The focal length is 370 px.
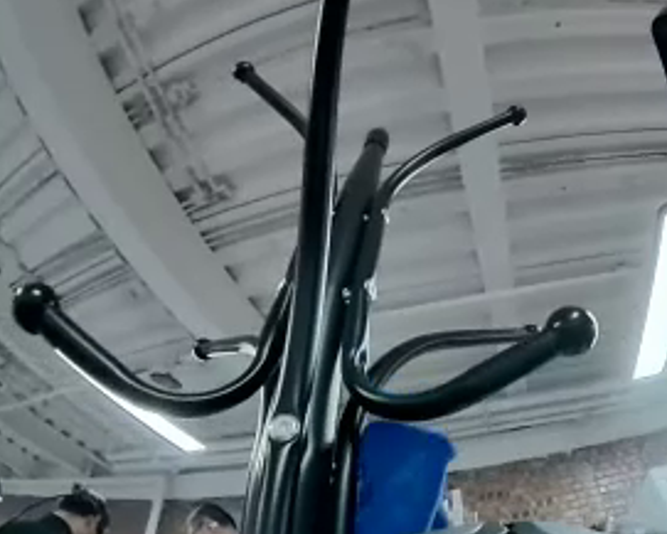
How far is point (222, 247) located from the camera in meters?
2.261

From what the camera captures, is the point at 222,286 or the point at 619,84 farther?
the point at 222,286

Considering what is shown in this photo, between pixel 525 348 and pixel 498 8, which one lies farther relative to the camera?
pixel 498 8

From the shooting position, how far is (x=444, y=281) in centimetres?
211.4

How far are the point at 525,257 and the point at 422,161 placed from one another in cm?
183.1

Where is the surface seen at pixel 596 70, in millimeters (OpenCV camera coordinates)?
(1015, -922, 1269)

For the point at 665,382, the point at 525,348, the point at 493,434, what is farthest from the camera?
the point at 493,434

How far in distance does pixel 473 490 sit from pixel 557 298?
1561 millimetres

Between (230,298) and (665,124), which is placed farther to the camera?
(230,298)

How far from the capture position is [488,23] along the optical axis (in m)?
1.322

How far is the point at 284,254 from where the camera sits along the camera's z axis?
2214mm

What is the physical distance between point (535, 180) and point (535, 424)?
6.012ft

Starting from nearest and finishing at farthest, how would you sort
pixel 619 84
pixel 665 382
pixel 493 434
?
1. pixel 619 84
2. pixel 665 382
3. pixel 493 434

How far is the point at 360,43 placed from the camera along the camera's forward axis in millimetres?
1502

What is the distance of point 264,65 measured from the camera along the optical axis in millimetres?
1637

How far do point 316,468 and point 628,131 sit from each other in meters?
1.951

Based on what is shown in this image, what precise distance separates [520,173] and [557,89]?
42.9 cm

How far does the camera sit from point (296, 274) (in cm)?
18.3

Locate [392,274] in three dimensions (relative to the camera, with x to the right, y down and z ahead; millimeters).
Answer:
(327, 39, 2152)

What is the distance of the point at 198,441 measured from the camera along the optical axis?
257.3 centimetres

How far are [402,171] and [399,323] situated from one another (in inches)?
83.87

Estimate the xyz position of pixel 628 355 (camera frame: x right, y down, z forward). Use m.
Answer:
(2.247, 0.648, 2.196)

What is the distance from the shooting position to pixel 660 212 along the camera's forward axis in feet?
3.307
